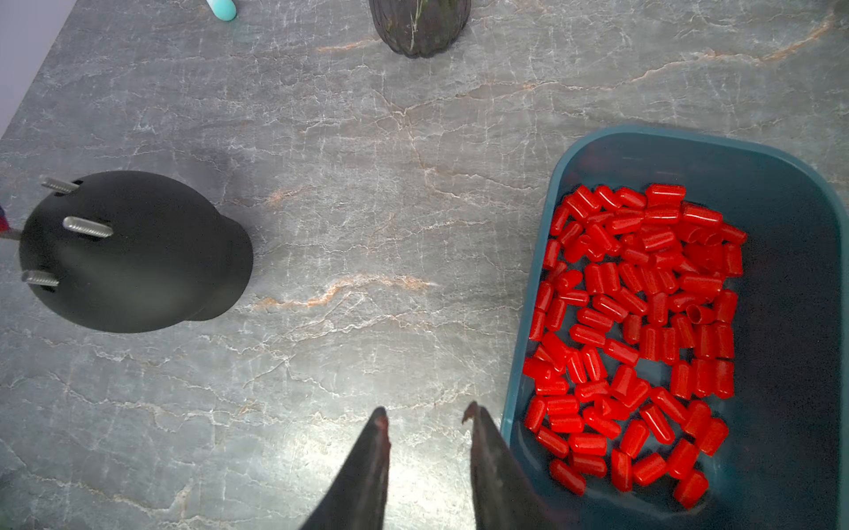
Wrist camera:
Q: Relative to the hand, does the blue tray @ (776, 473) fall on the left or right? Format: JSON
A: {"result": "right"}
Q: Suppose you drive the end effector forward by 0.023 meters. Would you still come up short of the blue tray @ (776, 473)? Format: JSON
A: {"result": true}
